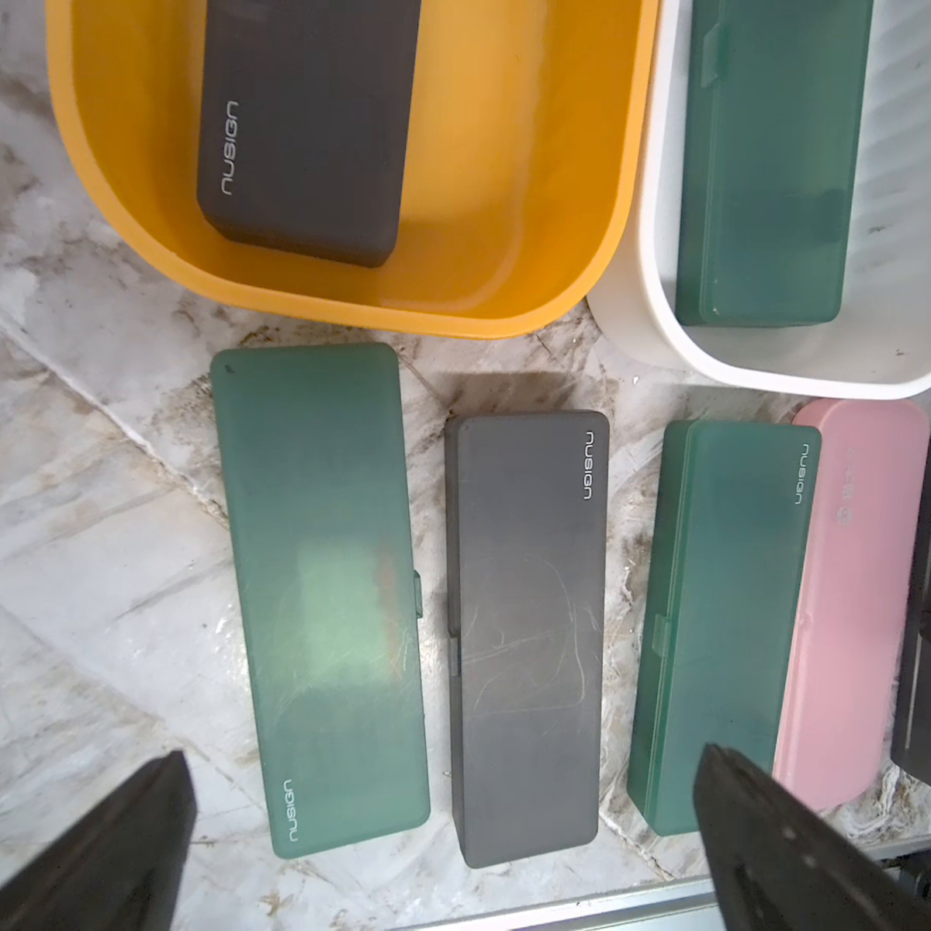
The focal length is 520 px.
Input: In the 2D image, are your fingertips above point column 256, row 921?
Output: Yes.
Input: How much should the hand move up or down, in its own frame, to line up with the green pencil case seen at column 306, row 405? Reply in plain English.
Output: It's 24 millimetres up in the gripper's frame.
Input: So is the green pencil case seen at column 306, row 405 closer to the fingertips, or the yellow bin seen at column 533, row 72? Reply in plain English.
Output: The green pencil case is the nearer one.
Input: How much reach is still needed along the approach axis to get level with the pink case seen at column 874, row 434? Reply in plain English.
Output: Around 181 millimetres to go.
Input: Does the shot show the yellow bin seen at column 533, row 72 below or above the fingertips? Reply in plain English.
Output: In the shot, the yellow bin seen at column 533, row 72 is above the fingertips.
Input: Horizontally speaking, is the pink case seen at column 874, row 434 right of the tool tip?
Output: yes
